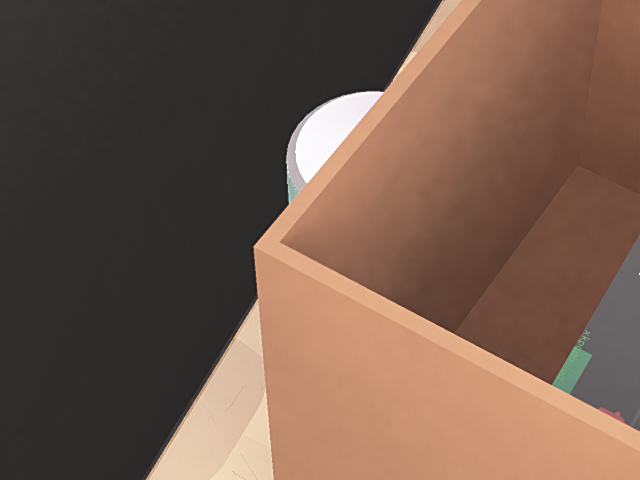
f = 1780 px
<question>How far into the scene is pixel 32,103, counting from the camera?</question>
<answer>52.3 inches, roughly.</answer>
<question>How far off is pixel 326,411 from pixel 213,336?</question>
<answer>50.0 inches</answer>
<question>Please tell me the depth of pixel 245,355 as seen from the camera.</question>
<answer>Depth: 32.4 inches.</answer>
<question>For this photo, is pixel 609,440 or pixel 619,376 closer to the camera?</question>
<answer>Pixel 609,440 is the nearer one.</answer>
